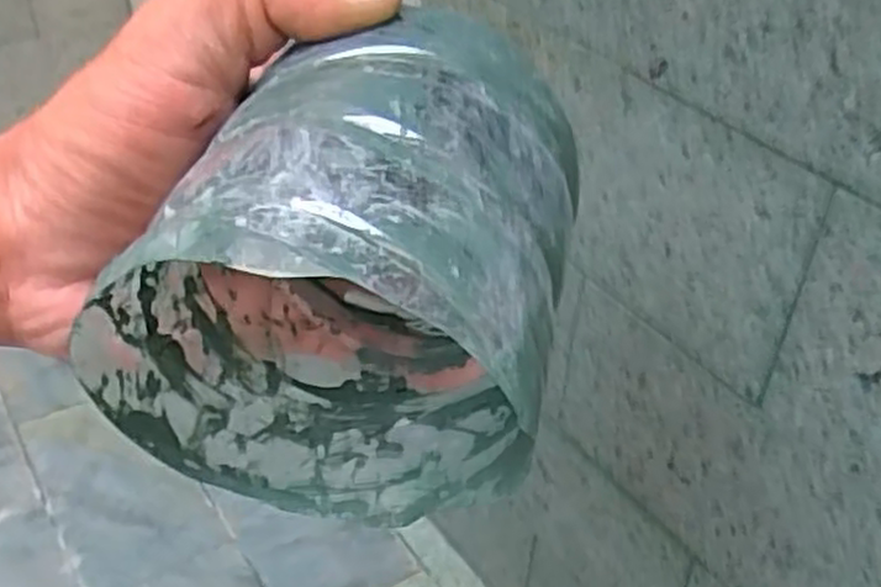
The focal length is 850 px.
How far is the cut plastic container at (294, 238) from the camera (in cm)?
18.4
